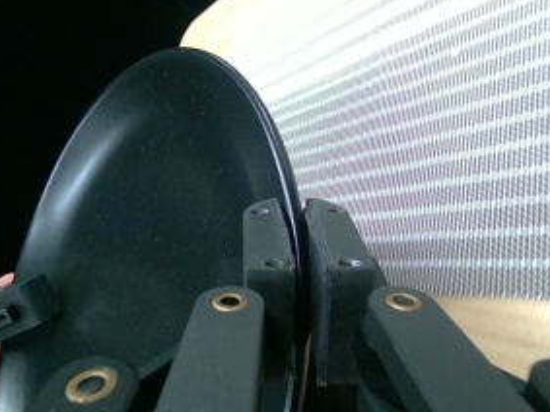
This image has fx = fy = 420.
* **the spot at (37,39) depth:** 111.8 centimetres.
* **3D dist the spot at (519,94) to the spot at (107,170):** 20.0 centimetres.
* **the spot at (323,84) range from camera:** 30.2 centimetres.
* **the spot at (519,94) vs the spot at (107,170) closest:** The spot at (519,94).
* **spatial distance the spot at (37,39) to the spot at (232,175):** 122.8 centimetres.
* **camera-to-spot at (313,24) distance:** 34.2 centimetres.
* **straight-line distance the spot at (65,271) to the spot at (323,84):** 20.6 centimetres.
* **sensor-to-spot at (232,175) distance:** 15.8 centimetres.
